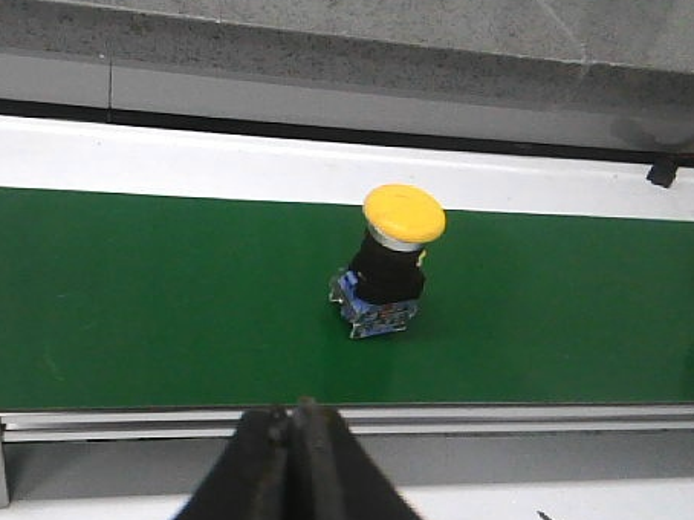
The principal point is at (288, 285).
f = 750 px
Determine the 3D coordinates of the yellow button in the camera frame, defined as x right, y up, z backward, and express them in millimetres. (52, 33, -335)
